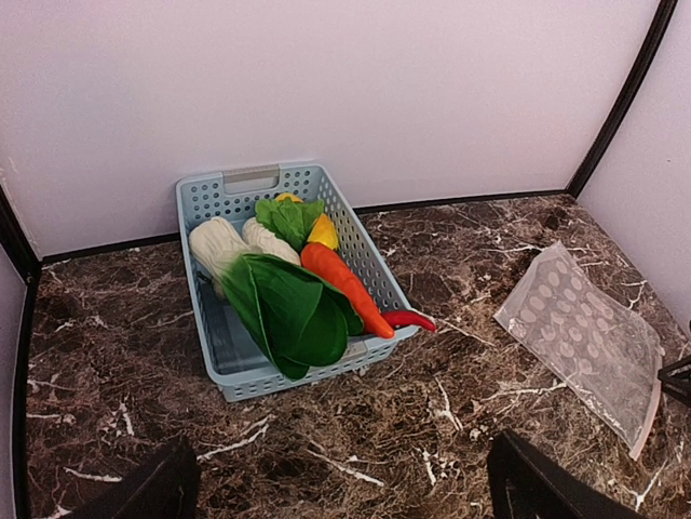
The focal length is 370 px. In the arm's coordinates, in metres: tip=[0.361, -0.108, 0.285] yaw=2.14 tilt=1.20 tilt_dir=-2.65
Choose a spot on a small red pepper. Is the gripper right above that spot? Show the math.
Small red pepper: at (400, 318)
Where the gripper would land: below the image
Offset right in the image ≈ 0.091 m
Offset up in the image ≈ 0.183 m
Image right, in the arm's axes = (cos(yaw), sin(yaw)) = (cos(2.14), sin(2.14)) = (-0.539, 0.842)
Image up, in the arm's axes = (-sin(yaw), cos(yaw)) = (-0.842, -0.539)
Move = offset right * image right + offset up * image up = 0.091 * (-0.539, 0.842) + 0.183 * (-0.842, -0.539) = (-0.203, -0.022) m
Target = tip + move = (0.361, -0.108) + (-0.203, -0.022) = (0.158, -0.130) m
Distance to move = sqrt((-0.203)^2 + (-0.022)^2) = 0.204 m
Lined up (within 0.02 m)? 0.204 >= 0.02, so no
